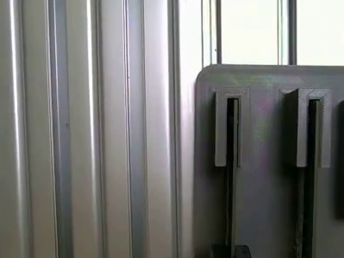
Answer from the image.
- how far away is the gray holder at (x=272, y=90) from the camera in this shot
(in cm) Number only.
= 16.7
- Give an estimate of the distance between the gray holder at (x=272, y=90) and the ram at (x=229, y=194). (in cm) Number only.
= 5.6
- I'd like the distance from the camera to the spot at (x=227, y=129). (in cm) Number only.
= 15.6
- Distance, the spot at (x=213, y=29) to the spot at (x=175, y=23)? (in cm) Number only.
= 2.0
